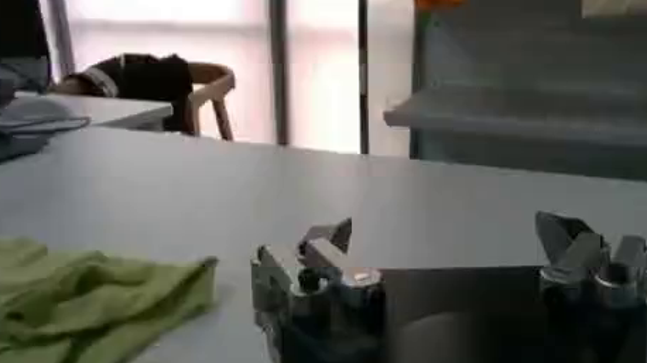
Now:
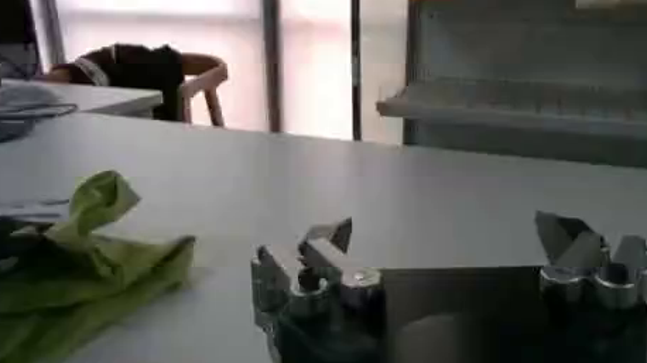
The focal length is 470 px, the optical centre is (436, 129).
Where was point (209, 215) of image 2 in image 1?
[224, 233]
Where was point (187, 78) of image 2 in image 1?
[195, 87]
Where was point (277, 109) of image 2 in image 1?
[284, 119]
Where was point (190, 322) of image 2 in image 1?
[208, 346]
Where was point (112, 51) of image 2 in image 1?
[121, 61]
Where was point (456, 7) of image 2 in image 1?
[463, 16]
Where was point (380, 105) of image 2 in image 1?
[387, 114]
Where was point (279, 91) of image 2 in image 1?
[286, 99]
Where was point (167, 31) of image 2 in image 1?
[175, 40]
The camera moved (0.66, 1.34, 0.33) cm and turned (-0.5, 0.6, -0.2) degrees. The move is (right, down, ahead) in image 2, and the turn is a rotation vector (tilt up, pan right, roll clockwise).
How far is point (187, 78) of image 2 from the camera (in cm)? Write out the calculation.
Match in image 1: (195, 87)
Lens distortion: small
Without the rotation = (195, 87) rotated by (0.5, -0.6, 0.2) degrees = (189, 82)
Parallax in y = 82 − 78 = 4 px, too small to triangulate
Estimated depth ≈ 196.7 cm
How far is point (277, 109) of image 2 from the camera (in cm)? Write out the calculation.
Match in image 1: (284, 119)
Lens distortion: small
Without the rotation = (284, 119) rotated by (0.5, -0.6, 0.2) degrees = (279, 114)
Parallax in y = 114 − 109 = 5 px, too small to triangulate
Estimated depth ≈ 203.8 cm
